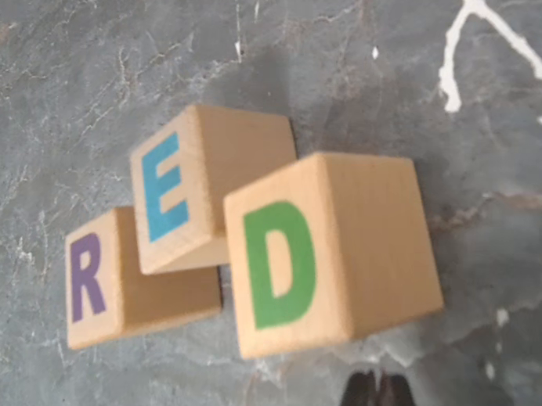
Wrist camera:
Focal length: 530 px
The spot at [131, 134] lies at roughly 207 millimetres from the camera.
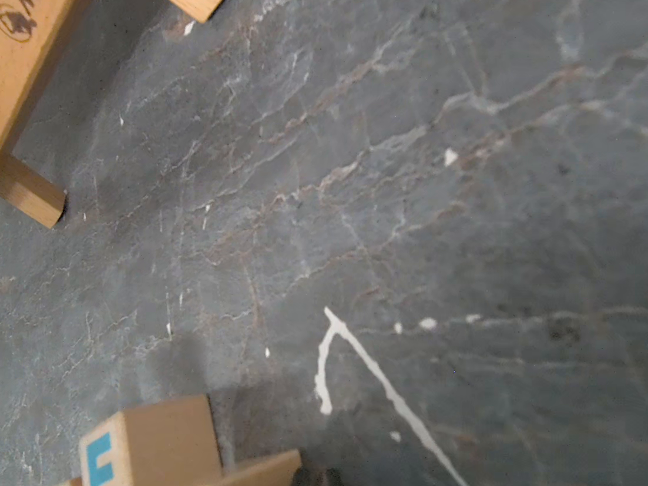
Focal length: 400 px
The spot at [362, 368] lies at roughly 95 millimetres from the camera.
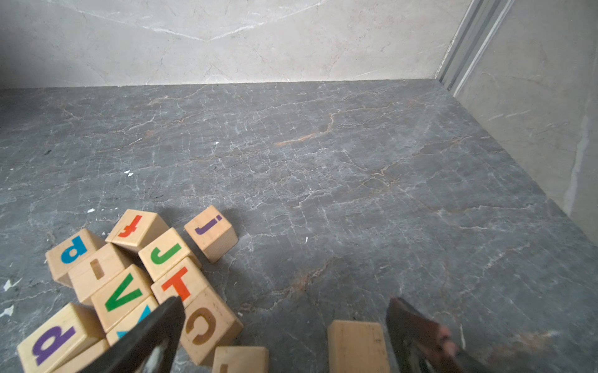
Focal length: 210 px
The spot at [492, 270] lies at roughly 177 millimetres from the camera.
